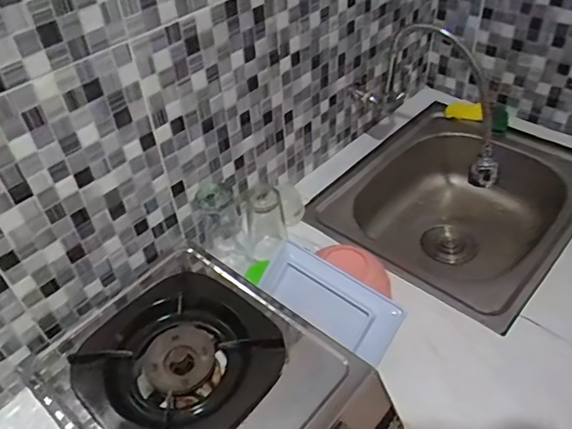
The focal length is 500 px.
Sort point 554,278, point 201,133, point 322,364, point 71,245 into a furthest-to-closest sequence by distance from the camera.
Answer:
point 554,278, point 201,133, point 71,245, point 322,364

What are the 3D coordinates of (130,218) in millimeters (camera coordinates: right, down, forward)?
(-224, 5, 706)

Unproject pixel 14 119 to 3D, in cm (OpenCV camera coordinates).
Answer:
(-29.1, -10.2, 52.1)

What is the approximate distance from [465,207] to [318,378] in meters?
0.681

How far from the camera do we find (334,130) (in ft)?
3.302

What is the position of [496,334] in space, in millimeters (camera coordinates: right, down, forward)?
(300, 172, 716)

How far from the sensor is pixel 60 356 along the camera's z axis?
0.719 m

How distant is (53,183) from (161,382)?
0.269m

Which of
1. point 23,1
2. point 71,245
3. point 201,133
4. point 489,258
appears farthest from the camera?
point 489,258

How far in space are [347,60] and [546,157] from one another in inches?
17.64

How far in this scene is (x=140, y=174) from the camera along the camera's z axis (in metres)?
0.681

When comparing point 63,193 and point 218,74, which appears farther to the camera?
point 218,74

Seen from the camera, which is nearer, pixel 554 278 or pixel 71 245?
pixel 71 245

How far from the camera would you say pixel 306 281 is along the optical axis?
0.706m

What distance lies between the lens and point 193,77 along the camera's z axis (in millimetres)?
676

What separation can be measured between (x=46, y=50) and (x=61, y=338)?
1.311 ft

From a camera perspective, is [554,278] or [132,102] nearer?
[132,102]

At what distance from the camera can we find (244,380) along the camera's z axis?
1.835ft

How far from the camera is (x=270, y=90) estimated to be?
0.808 metres

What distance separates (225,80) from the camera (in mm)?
724

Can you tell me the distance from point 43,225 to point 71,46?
0.219 meters

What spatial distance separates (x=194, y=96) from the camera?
0.694 metres

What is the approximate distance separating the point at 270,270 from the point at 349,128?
0.423 metres
